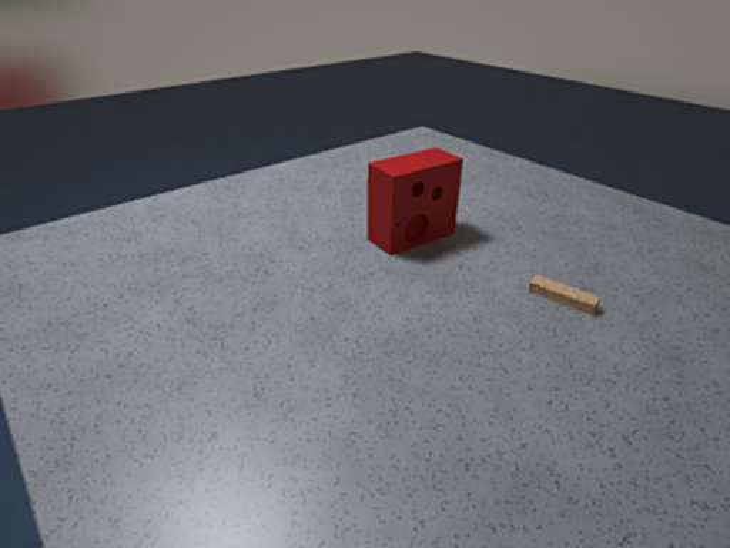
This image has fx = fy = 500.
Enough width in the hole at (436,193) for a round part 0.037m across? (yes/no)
no
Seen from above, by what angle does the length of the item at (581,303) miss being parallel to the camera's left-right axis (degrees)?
39 degrees
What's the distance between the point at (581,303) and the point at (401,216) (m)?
0.257m
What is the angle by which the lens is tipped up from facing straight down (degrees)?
57 degrees
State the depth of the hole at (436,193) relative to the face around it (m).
0.012m
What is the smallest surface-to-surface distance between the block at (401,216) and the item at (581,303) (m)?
0.162m
